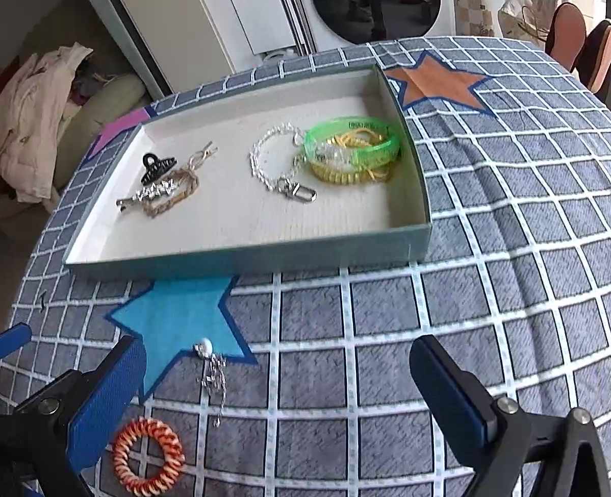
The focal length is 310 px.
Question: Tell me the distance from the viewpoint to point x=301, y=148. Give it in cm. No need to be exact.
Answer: Maybe 26 centimetres.

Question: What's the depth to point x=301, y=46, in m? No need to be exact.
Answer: 0.93 metres from the camera.

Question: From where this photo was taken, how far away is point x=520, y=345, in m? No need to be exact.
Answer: Somewhere near 0.14 metres.

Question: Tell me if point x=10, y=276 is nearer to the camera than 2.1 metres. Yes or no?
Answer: Yes.

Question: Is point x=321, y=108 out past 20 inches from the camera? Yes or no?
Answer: No.

